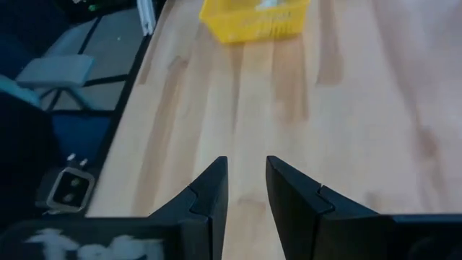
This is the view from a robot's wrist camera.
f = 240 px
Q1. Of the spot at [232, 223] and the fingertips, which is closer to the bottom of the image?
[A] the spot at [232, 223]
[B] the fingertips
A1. A

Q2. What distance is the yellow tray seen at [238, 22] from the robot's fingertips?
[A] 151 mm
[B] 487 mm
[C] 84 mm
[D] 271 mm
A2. D

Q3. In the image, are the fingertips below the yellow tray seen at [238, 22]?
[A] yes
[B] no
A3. A

